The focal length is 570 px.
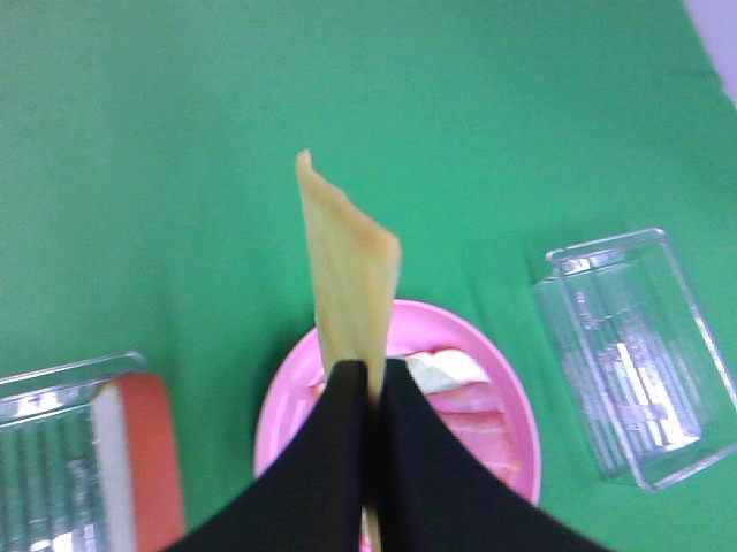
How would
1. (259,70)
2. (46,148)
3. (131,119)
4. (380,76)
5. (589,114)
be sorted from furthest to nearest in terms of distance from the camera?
(589,114), (380,76), (259,70), (131,119), (46,148)

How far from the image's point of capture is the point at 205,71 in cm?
47.4

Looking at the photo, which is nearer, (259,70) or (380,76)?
(259,70)

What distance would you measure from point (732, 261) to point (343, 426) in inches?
26.09

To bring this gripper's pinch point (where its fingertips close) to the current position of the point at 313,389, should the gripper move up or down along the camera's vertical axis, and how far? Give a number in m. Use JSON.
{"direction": "down", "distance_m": 0.067}

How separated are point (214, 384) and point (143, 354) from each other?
51mm

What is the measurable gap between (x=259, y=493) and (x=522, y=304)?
45.7cm

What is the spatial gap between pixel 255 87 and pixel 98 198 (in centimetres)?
16.0

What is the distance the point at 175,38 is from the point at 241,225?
0.568 ft

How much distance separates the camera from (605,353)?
515 mm

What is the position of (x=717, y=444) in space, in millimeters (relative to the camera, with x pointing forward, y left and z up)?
(487, -298, -165)

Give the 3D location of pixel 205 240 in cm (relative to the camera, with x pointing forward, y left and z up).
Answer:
(42.4, 12.0, 0.7)

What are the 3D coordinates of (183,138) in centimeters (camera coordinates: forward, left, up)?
(44.6, 14.3, 8.8)

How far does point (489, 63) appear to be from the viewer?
1.947 feet

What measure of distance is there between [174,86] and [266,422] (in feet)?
0.900

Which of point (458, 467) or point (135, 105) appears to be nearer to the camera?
point (458, 467)

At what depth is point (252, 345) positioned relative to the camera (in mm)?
409

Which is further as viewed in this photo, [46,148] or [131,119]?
[131,119]

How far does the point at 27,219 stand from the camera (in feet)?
1.270

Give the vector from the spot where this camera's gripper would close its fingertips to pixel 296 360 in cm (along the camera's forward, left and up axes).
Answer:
(26.9, 4.8, -4.4)

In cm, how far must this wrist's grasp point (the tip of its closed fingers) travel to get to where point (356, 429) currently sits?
3.1

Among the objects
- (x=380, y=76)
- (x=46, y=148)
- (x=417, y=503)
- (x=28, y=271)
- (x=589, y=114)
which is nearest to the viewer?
(x=417, y=503)

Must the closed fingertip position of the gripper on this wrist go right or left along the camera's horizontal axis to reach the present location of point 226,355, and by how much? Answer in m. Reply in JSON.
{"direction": "left", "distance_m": 0.098}

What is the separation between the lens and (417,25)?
577mm

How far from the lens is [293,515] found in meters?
0.066

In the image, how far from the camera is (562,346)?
49.8cm

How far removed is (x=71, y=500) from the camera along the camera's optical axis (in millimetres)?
339
